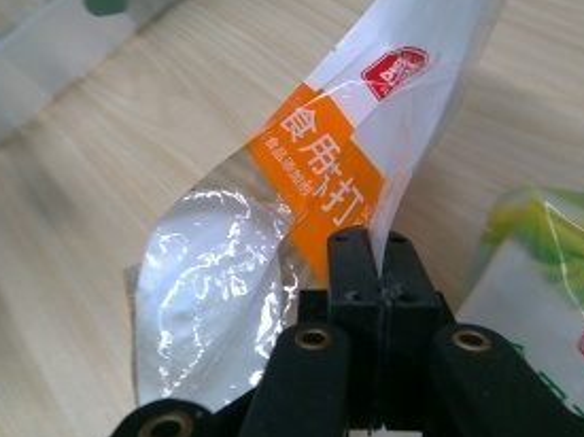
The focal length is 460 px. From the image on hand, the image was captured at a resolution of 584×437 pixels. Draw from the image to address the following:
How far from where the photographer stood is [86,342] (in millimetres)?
226

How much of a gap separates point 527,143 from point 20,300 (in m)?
0.27

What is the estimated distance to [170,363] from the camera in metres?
0.17

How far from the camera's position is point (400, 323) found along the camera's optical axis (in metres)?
0.07

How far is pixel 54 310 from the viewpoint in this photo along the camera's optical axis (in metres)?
0.24

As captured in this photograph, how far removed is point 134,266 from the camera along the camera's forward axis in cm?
23.9

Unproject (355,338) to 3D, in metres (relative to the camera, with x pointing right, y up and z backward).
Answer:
(0.011, -0.020, -0.077)

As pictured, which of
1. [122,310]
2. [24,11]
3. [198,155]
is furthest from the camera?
[24,11]

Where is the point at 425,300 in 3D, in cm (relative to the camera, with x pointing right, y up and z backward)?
(2.2, -1.4, -7.6)

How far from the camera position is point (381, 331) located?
7.7cm

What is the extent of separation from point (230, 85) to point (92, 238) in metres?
0.12

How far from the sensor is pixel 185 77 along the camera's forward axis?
0.993ft

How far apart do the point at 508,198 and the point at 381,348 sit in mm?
147

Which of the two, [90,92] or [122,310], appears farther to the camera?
[90,92]

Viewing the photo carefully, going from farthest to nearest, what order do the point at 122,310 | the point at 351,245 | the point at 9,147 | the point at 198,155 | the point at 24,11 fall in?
the point at 24,11, the point at 9,147, the point at 198,155, the point at 122,310, the point at 351,245

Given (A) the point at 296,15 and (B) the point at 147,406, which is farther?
(A) the point at 296,15

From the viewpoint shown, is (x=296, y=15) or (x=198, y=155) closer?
(x=198, y=155)

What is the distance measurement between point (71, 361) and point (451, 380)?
8.27 inches

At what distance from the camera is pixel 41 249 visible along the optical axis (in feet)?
0.87

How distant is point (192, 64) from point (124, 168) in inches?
3.32

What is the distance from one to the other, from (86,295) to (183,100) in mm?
130

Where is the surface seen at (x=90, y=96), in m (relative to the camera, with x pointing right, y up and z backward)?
(-0.136, 0.083, -0.322)

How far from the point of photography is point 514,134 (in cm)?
21.1
